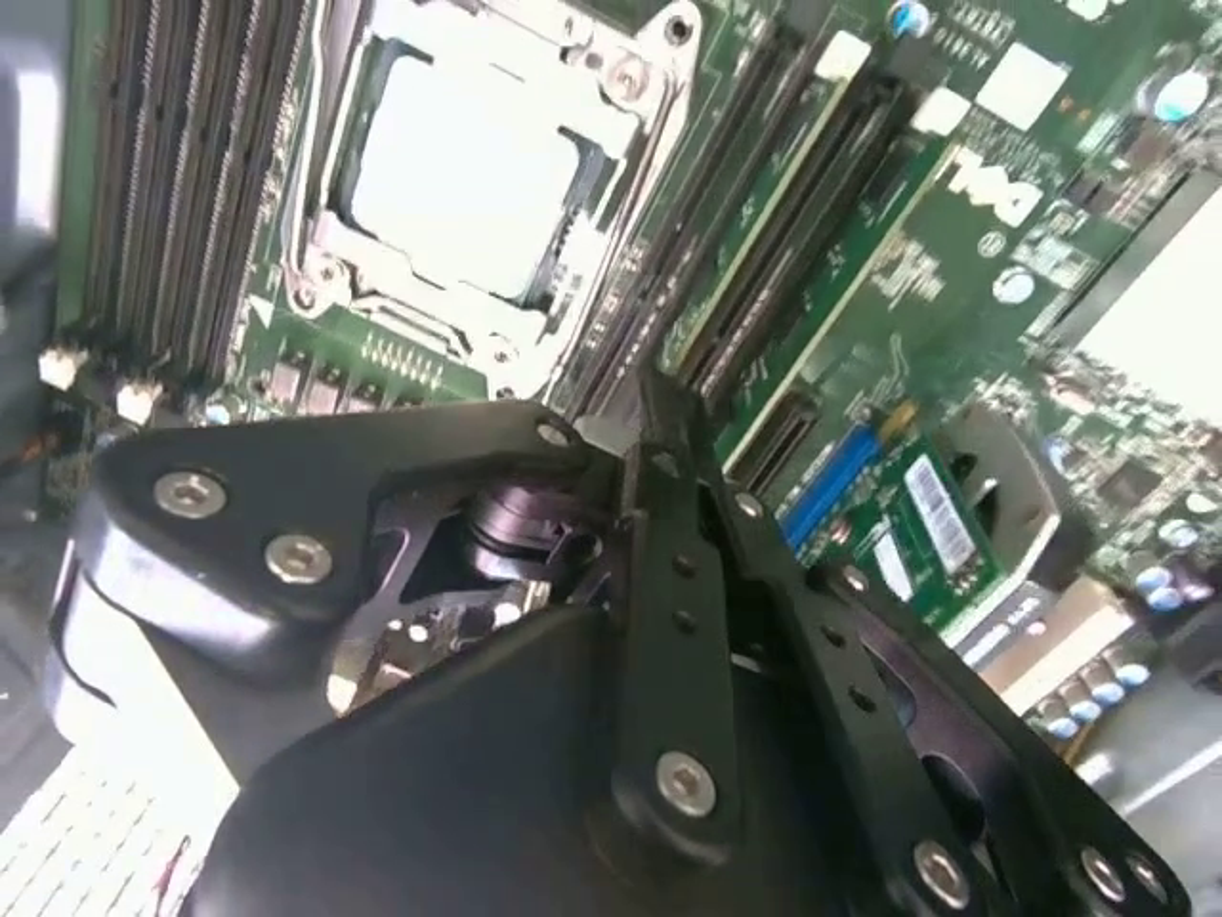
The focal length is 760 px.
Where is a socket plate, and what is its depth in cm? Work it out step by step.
Location: (478, 180)
Opposite edges: (351, 110), (638, 215)
Size in the image = sqrt((638 - 351)**2 + (215 - 110)**2) = 306 px
Actual size ~ 6.6 cm
Distance = focal length * actual size / size in the image = 760 * 6.6 / 306 = 16.4 cm
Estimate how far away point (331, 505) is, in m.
0.083
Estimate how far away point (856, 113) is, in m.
0.151
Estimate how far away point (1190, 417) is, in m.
0.183
